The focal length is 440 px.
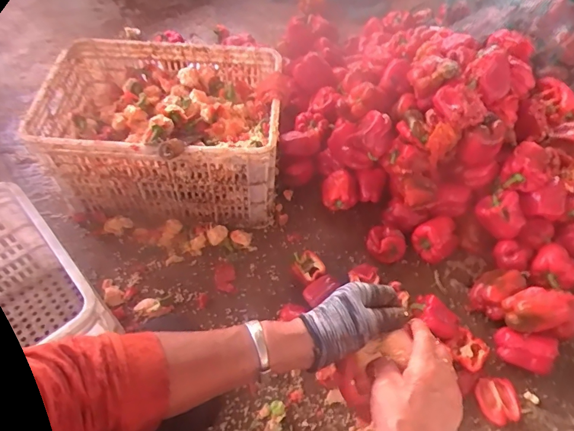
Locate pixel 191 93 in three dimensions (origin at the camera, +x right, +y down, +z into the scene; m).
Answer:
(-0.221, -0.281, 1.003)

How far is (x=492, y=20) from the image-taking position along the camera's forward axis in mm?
1430

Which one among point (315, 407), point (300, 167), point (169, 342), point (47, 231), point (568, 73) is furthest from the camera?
point (568, 73)

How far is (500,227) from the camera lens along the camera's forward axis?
104.3 centimetres

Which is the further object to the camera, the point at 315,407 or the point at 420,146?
the point at 420,146

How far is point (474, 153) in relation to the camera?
1048mm

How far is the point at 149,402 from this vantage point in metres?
0.376

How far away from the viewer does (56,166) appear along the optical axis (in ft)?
2.974

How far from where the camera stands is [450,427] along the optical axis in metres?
0.393

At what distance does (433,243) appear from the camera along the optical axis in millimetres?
1041

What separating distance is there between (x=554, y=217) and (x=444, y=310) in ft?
1.285

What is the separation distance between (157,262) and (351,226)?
0.503 meters

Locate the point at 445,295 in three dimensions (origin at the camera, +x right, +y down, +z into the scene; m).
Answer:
(0.381, 0.193, 1.047)

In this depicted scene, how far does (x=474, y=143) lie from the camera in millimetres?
1032

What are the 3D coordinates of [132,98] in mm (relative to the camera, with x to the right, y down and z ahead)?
(-346, -261, 975)

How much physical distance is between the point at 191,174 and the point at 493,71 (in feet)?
2.633

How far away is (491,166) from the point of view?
1076 mm

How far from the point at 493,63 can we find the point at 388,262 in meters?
0.573

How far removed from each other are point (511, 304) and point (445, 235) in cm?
21.7

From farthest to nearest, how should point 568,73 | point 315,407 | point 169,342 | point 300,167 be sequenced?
1. point 568,73
2. point 300,167
3. point 315,407
4. point 169,342

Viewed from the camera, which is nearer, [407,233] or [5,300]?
[5,300]

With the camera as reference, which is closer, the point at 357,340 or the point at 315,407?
the point at 357,340

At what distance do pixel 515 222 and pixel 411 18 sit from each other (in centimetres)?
88.6
